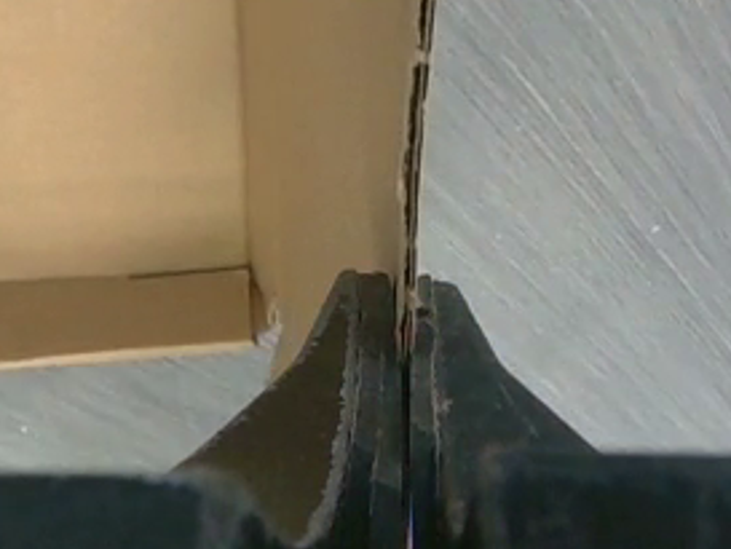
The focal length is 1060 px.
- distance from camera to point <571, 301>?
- Roughly 19.4 in from the viewpoint.
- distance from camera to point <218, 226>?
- Roughly 13.2 in from the viewpoint.
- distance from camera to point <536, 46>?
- Roughly 15.5 in from the viewpoint.
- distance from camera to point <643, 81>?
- Roughly 16.9 in from the viewpoint.
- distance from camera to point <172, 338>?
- Roughly 13.0 in from the viewpoint.
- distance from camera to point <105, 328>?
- Roughly 13.0 in from the viewpoint.
